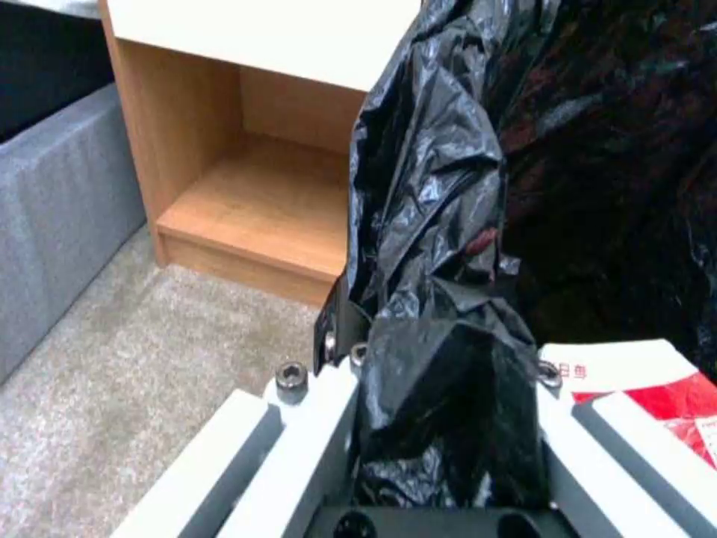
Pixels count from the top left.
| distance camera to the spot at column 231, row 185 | 64.9 cm. |
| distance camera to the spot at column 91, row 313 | 53.0 cm. |
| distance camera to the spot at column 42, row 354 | 47.8 cm. |
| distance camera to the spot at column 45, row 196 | 46.4 cm. |
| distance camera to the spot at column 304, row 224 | 60.1 cm. |
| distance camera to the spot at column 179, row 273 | 60.2 cm. |
